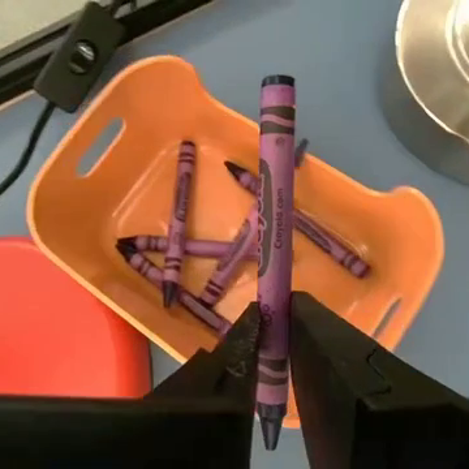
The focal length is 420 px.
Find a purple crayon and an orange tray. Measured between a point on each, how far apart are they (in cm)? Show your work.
Purple crayon: at (177, 228), depth ≈ 21.4 cm
Orange tray: at (95, 207), depth ≈ 21.5 cm
Difference in the image plane ≈ 4.3 cm
Depth difference = 21.5 − 21.4 = 0.1 cm
Straight-line distance = √(difference in the image plane² + depth difference²) = √(4.3² + 0.1²) = 4.3 cm
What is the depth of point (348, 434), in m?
0.059
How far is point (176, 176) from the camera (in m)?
0.223
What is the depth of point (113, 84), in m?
0.187
